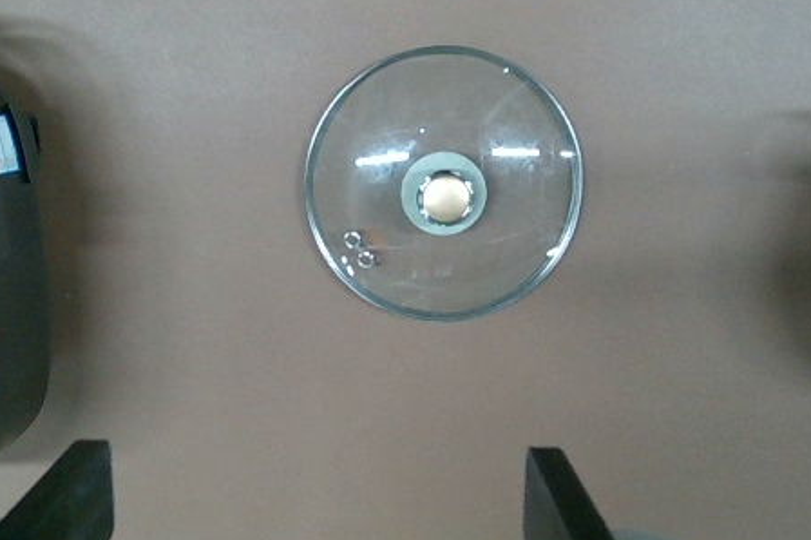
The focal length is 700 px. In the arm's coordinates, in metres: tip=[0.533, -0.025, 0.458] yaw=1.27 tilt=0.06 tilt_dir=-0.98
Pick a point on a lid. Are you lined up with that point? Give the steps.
Lid: at (444, 167)
Where the gripper would land: (372, 220)
Error right in the image ≈ 0.060 m
Error up in the image ≈ 0.048 m
Image right, in the arm's axes = (cos(yaw), sin(yaw)) = (cos(1.27), sin(1.27)) = (0.296, 0.955)
Image up, in the arm's axes = (-sin(yaw), cos(yaw)) = (-0.955, 0.296)
Move = error right × image right + error up × image up = 0.060 × (0.296, 0.955) + 0.048 × (-0.955, 0.296) = (-0.028, 0.072) m
New position = tip + move = (0.533, -0.025) + (-0.028, 0.072) = (0.505, 0.047) m
Length of the move = √((-0.028)² + 0.072²) = 0.077 m
Lined up (within 0.02 m)? 0.077 ≥ 0.02, so no
